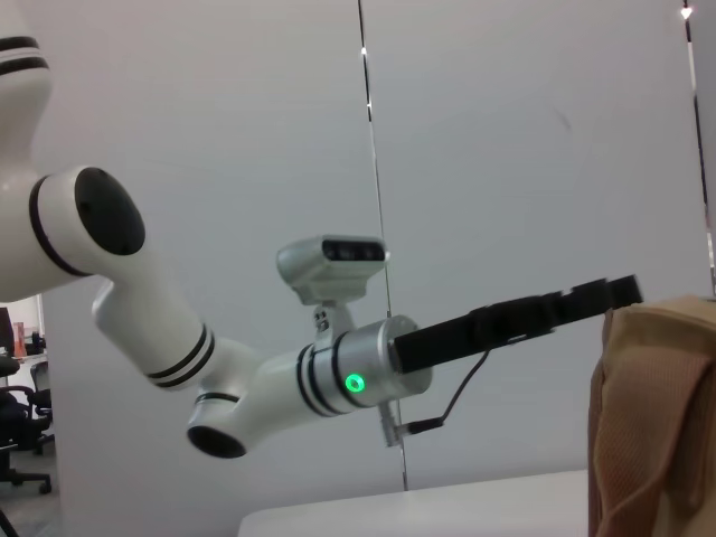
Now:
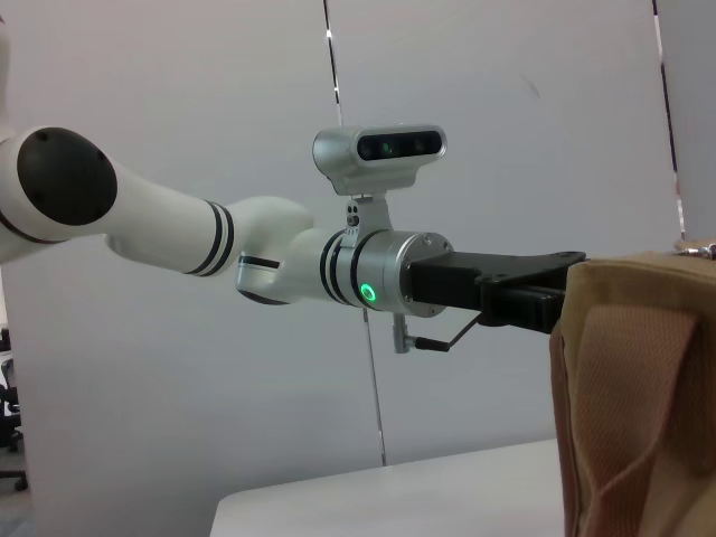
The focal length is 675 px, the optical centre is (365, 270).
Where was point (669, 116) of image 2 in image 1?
[700, 150]
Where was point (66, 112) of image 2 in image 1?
[108, 134]
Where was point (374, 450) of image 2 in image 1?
[395, 471]
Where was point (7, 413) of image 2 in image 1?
[34, 416]
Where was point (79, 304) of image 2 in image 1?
hidden
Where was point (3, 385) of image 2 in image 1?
[32, 388]
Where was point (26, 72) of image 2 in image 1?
[71, 94]
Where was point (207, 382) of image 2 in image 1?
hidden
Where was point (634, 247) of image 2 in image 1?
[662, 280]
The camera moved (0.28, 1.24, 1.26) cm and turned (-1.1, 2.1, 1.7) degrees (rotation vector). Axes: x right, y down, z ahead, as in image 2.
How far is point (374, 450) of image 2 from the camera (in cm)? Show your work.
In image 1: (395, 471)
Lens distortion: small
With the camera's turn undone = (395, 471) rotated by (1.1, -2.1, -1.7) degrees = (376, 456)
Disparity in y = 456 - 450 = 6 px, too small to triangulate
Depth ≈ 81.8 cm
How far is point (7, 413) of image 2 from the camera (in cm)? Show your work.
In image 1: (34, 416)
Lens distortion: small
With the camera's turn undone = (34, 416) rotated by (1.1, -2.1, -1.7) degrees = (9, 415)
Disparity in x = 9 - 7 = 2 px, too small to triangulate
Depth ≈ 373.9 cm
